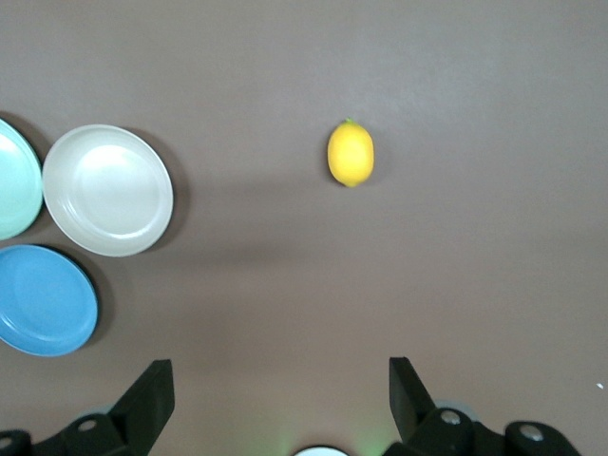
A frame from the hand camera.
what is distance of the yellow lemon at 350,154 to the camera
Use centimetres.
Answer: Looks like 49.4 cm.
Say the depth of the empty blue plate at 42,299. Use centimetres.
Answer: 61.2 cm.
Which is the closer of the two, the point at 480,380 or the point at 87,14?
Answer: The point at 87,14, it seems.
Which one is more distant from the lens: the point at 564,308 or the point at 534,90?
Answer: That would be the point at 564,308.
How far does the point at 165,345 lie from the point of view of this shot? Use centimetres.
Answer: It's about 63.7 cm away.
What is the depth value of the beige-pink plate at 107,190? Use centimetres.
Answer: Depth: 56.5 cm.
What depth does the camera see the point at 506,211 at? Use centimetres.
Answer: Estimated at 55.3 cm.
